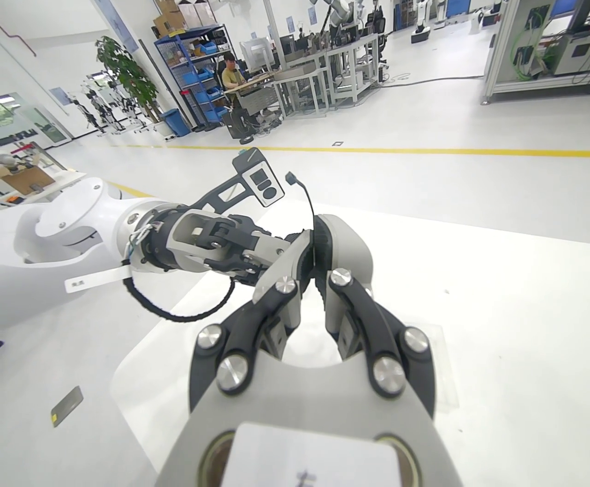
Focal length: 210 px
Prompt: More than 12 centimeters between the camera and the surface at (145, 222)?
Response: yes

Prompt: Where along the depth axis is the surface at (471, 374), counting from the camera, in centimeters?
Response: roughly 27.8 centimeters

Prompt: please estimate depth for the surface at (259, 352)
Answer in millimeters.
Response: roughly 66 millimeters

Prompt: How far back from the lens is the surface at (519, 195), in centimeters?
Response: roughly 132.3 centimeters

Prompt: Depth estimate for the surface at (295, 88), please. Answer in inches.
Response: roughly 149.0 inches

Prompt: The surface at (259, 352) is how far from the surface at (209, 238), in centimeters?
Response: roughly 12.7 centimeters

